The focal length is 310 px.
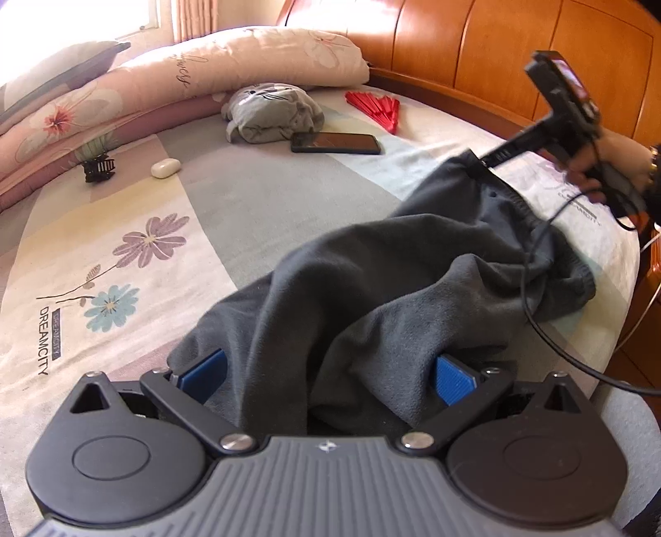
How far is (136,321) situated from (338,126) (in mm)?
540

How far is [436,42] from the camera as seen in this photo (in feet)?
2.202

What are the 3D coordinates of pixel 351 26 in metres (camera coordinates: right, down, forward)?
(0.090, -0.972, 0.889)

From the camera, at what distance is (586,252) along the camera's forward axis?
1.098 feet

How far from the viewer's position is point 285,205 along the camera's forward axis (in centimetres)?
38.8

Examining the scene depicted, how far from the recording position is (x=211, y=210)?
385mm

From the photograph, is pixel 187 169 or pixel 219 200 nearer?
pixel 219 200

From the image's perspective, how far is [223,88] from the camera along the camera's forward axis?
63.8cm

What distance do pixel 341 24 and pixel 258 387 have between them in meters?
1.328

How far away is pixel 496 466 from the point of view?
47 mm

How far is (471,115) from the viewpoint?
2.274 ft

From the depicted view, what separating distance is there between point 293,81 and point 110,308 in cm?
74.7

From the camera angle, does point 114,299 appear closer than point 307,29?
Yes

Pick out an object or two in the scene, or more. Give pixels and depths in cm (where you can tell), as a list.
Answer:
- red folded fan (375, 108): 66.0 cm
- dark grey garment (392, 281)
- floral bedsheet (103, 256): 32.7 cm
- white earbud case (165, 167): 44.9 cm
- wooden headboard (495, 62): 56.4 cm
- black hair clip (98, 169): 46.1 cm

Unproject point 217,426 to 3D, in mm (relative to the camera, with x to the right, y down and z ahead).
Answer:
(-27, 36, 66)

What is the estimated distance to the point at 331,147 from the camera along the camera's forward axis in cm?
50.8

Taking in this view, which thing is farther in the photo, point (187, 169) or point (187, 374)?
point (187, 169)

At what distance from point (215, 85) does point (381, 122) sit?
416mm
